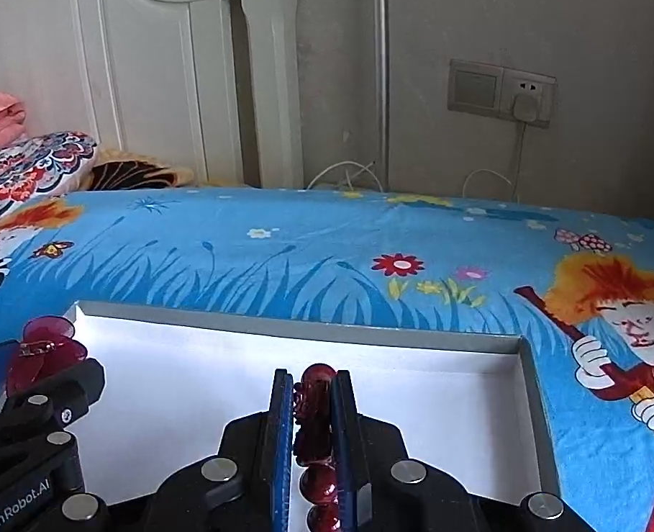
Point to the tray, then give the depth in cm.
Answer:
(448,399), 23.3 cm

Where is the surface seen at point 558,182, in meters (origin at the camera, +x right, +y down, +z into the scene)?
(0.394, -0.143, 0.673)

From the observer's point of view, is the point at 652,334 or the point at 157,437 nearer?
the point at 157,437

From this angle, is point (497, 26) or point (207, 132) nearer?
point (497, 26)

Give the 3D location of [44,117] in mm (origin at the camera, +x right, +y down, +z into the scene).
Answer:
(-741, -400, 958)

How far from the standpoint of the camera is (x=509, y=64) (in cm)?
60.8

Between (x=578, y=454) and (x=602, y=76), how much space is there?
2.010 ft

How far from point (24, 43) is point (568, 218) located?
4.094 ft

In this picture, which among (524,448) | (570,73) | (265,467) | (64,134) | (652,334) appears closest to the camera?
(265,467)

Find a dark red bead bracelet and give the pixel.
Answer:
(322, 492)

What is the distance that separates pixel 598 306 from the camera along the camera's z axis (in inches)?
11.69

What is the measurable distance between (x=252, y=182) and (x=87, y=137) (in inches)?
13.83

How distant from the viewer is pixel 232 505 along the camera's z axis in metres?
0.070

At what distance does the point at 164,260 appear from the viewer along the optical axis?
14.24 inches

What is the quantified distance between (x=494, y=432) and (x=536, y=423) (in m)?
0.026

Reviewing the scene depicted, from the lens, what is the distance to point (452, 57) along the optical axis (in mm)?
636

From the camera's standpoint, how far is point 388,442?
0.088 meters

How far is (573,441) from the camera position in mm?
206

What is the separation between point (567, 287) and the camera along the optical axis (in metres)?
0.319
